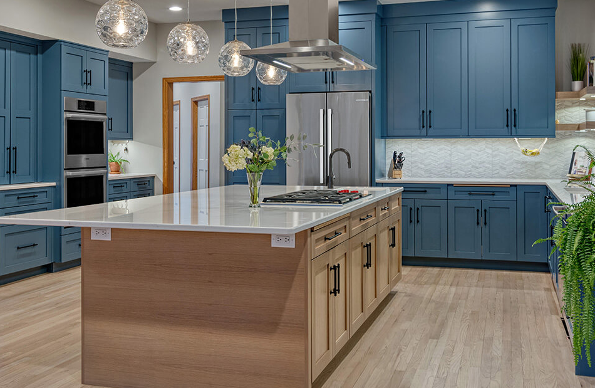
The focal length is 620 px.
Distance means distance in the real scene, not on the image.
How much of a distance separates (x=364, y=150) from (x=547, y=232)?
77.2 inches

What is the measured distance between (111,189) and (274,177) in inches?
73.4

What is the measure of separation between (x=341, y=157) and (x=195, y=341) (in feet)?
12.2

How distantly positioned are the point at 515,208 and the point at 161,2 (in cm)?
422

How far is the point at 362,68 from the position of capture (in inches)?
183

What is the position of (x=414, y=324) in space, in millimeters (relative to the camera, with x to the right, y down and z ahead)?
(813, 907, 4366)

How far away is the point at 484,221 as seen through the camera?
249 inches

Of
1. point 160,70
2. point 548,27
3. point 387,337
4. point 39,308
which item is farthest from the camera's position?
point 160,70

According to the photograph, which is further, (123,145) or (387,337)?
(123,145)

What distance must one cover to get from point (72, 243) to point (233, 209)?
355cm

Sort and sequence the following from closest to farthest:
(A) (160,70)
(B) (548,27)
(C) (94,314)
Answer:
(C) (94,314) → (B) (548,27) → (A) (160,70)

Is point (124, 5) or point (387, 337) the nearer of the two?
point (124, 5)

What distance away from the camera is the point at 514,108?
6.46 meters

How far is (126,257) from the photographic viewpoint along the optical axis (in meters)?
3.16

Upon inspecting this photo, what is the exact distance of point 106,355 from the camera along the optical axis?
3217mm

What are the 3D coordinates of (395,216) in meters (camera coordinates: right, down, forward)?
(0.80, 0.18, 5.08)

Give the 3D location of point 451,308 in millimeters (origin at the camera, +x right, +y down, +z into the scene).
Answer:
(1190, 878, 4832)

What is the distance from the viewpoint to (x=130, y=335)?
10.4 ft

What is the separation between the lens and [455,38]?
6.60m

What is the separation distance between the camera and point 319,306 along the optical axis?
3100 millimetres

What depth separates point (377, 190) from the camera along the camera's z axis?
15.9ft

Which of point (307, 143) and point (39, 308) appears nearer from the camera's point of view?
point (39, 308)

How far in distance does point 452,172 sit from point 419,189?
2.32 feet
